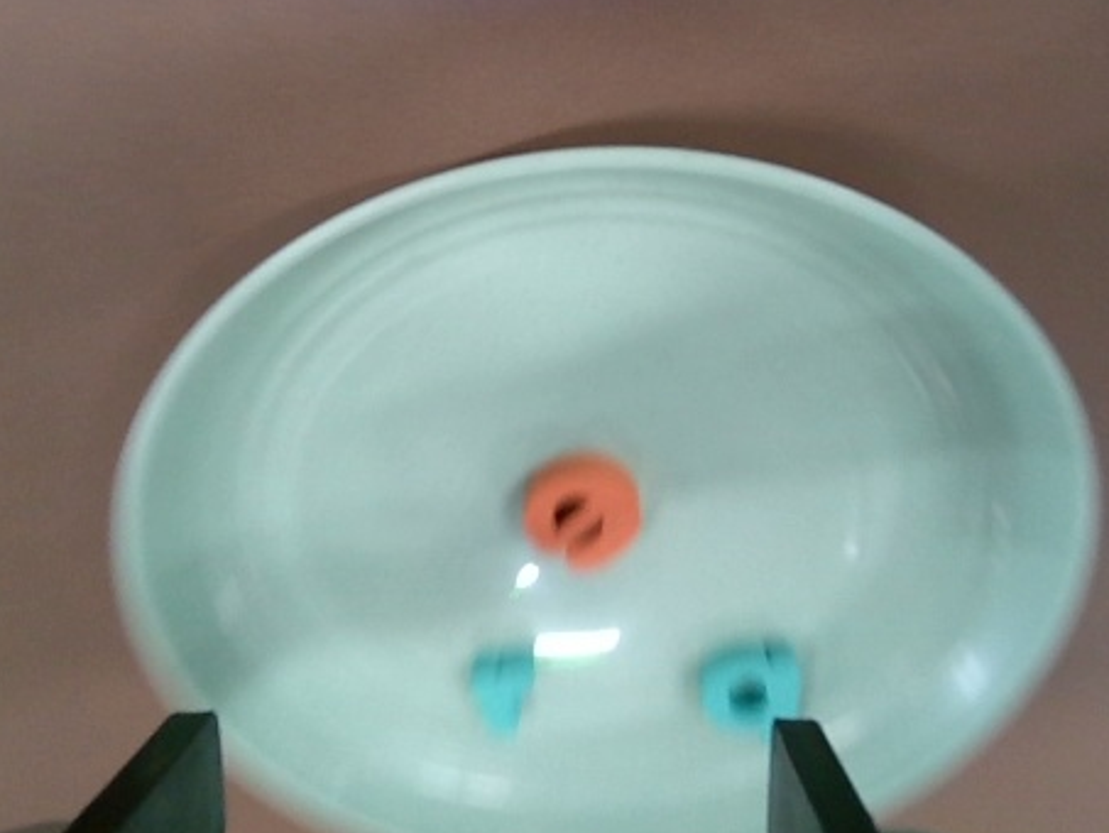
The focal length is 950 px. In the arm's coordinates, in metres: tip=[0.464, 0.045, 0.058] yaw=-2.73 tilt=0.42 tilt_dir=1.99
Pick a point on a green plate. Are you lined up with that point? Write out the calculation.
Green plate: pixel (268, 417)
Spot straight below the gripper: (515, 521)
Error right in the picture ~ -0.050 m
Error up in the picture ~ 0.031 m
Picture right, in the arm's axes = (cos(yaw), sin(yaw)) = (cos(-2.73), sin(-2.73)) = (-0.916, -0.400)
Picture up, in the arm's axes = (-sin(yaw), cos(yaw)) = (0.400, -0.916)
Move = error right * picture right + error up * picture up = -0.050 * (-0.916, -0.400) + 0.031 * (0.400, -0.916) = (0.058, -0.008) m
Goal = tip + move = (0.464, 0.045) + (0.058, -0.008) = (0.522, 0.037) m
Length of the move = sqrt(0.058**2 + (-0.008)**2) = 0.059 m
Lined up (within 0.02 m)? 0.059 >= 0.02, so no
